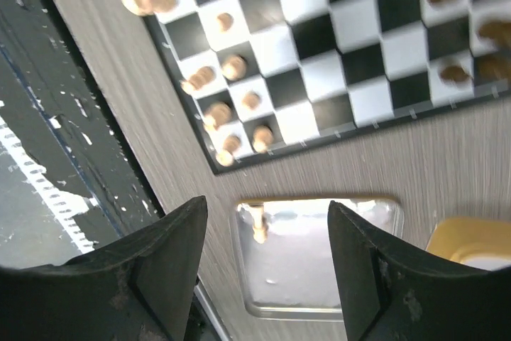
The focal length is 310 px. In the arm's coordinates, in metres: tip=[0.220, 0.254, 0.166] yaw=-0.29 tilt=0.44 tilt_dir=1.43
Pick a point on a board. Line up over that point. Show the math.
Board: pixel (348, 58)
Going straight down, the gripper lands at: (279, 123)
Gap right in the image ≈ 0.053 m
Gap up in the image ≈ 0.056 m
Image right, in the arm's axes = (cos(yaw), sin(yaw)) = (cos(-0.29), sin(-0.29)) = (0.958, -0.286)
Image up, in the arm's axes = (-sin(yaw), cos(yaw)) = (0.286, 0.958)
Move = gap right × image right + gap up × image up = 0.053 × (0.958, -0.286) + 0.056 × (0.286, 0.958) = (0.067, 0.038) m
Target = tip + move = (0.220, 0.254) + (0.067, 0.038) = (0.287, 0.292) m
Distance to move = √(0.067² + 0.038²) = 0.077 m
Lined up already (within 0.02 m)? 0.077 ≥ 0.02, so no
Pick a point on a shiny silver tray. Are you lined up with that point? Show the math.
Shiny silver tray: pixel (283, 256)
Going straight down, the gripper lands at: (279, 123)
Gap right in the image ≈ 0.006 m
Gap up in the image ≈ -0.169 m
Image right, in the arm's axes = (cos(yaw), sin(yaw)) = (cos(-0.29), sin(-0.29)) = (0.958, -0.286)
Image up, in the arm's axes = (-sin(yaw), cos(yaw)) = (0.286, 0.958)
Move = gap right × image right + gap up × image up = 0.006 × (0.958, -0.286) + (-0.169) × (0.286, 0.958) = (-0.043, -0.164) m
Target = tip + move = (0.220, 0.254) + (-0.043, -0.164) = (0.177, 0.090) m
Distance to move = √((-0.043)² + (-0.164)²) = 0.170 m
Lined up (within 0.02 m)? 0.170 ≥ 0.02, so no
